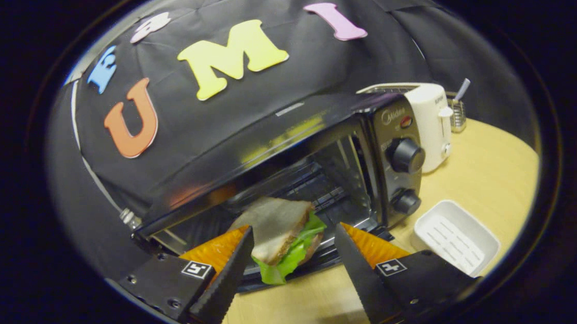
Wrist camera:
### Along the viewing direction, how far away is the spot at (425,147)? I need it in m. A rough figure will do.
0.21 meters.

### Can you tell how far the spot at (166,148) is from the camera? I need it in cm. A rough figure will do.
50 centimeters.

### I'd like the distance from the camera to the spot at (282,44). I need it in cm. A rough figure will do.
45 centimeters.

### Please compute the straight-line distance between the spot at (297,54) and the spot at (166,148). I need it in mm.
624 millimeters.

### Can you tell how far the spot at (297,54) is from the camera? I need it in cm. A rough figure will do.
47 centimeters.

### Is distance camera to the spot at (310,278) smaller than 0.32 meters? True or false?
True.

